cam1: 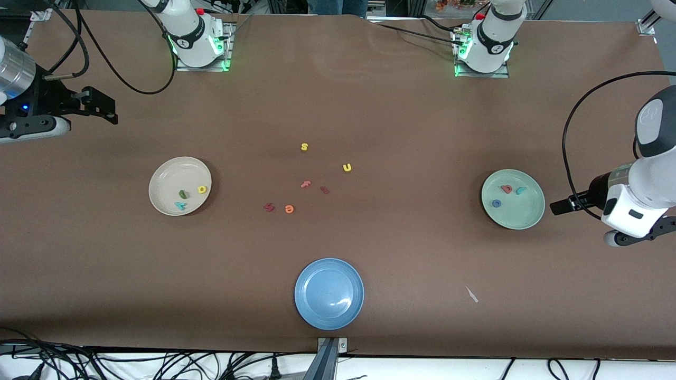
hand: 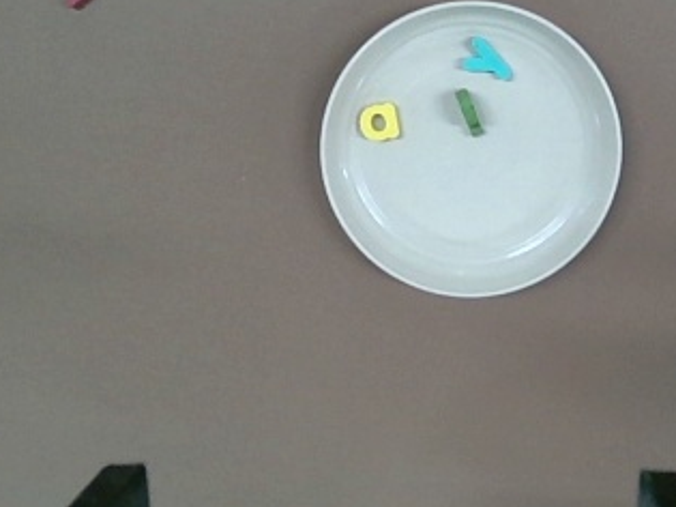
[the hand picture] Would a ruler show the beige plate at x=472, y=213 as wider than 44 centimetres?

Nope.

